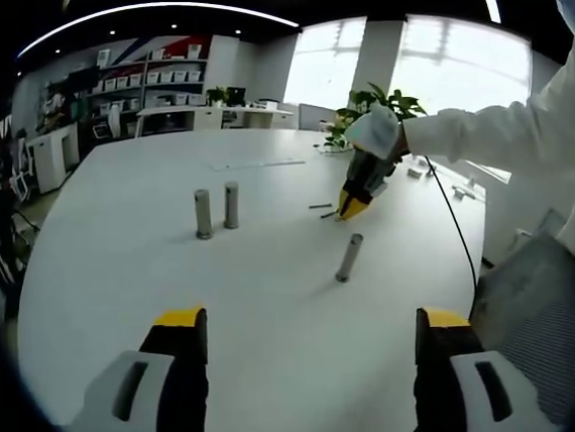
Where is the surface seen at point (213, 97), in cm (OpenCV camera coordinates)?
(-118.6, -182.2, 280.1)

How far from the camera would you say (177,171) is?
466 millimetres

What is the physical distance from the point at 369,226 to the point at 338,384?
0.944 feet

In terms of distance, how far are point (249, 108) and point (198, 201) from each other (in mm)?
3276

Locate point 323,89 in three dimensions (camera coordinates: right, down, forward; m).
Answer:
(0.564, -2.162, 3.141)

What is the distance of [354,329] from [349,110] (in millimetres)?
869

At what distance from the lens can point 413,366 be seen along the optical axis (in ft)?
0.468

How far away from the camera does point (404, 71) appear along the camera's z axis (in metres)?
1.929

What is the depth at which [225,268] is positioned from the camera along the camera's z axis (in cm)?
23.7

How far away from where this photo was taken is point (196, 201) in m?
0.252

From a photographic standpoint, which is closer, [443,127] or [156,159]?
[443,127]

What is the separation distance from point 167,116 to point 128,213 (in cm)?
400.7

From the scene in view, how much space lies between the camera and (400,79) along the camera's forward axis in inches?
78.88

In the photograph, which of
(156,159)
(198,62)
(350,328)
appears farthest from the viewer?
(198,62)

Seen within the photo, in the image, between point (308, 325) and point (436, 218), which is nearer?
point (308, 325)

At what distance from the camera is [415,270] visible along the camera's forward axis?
0.906 feet

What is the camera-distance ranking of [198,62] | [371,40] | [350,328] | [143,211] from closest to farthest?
[350,328]
[143,211]
[371,40]
[198,62]

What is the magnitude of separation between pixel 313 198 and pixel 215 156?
13.17 inches

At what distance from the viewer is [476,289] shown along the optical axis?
24.1 centimetres

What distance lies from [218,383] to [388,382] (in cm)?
14.7

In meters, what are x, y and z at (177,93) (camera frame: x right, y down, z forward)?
(-2.614, -2.795, 3.847)

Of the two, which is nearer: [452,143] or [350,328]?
[350,328]

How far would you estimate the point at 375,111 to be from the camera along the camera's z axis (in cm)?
24.7
